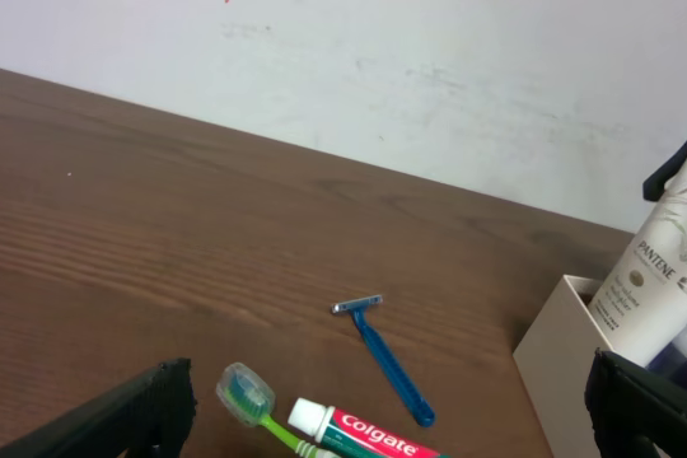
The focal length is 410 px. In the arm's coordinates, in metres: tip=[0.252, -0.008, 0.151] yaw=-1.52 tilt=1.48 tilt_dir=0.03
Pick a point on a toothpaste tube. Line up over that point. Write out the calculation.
Toothpaste tube: at (341, 431)
Spot straight below the gripper: below the picture
Gap right in the picture ~ 0.021 m
Gap up in the picture ~ 0.081 m
Picture right, in the arm's axes = (cos(yaw), sin(yaw)) = (cos(-1.52), sin(-1.52)) = (0.051, -0.999)
Picture up, in the arm's axes = (-sin(yaw), cos(yaw)) = (0.999, 0.051)
Move = gap right * picture right + gap up * picture up = 0.021 * (0.051, -0.999) + 0.081 * (0.999, 0.051) = (0.082, -0.017) m
Goal = tip + move = (0.252, -0.008) + (0.082, -0.017) = (0.334, -0.025) m
Distance to move = sqrt(0.082**2 + (-0.017)**2) = 0.084 m
Lined up before moving (within 0.02 m)? 0.084 >= 0.02, so no
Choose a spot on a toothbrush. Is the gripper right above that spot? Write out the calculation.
Toothbrush: at (244, 393)
Spot straight below the gripper: below the picture
Gap right in the picture ~ -0.040 m
Gap up in the picture ~ 0.095 m
Picture right, in the arm's axes = (cos(yaw), sin(yaw)) = (cos(-1.52), sin(-1.52)) = (0.051, -0.999)
Picture up, in the arm's axes = (-sin(yaw), cos(yaw)) = (0.999, 0.051)
Move = gap right * picture right + gap up * picture up = -0.040 * (0.051, -0.999) + 0.095 * (0.999, 0.051) = (0.093, 0.045) m
Goal = tip + move = (0.252, -0.008) + (0.093, 0.045) = (0.345, 0.037) m
Distance to move = sqrt(0.093**2 + 0.045**2) = 0.103 m
Lined up (within 0.02 m)? 0.103 >= 0.02, so no
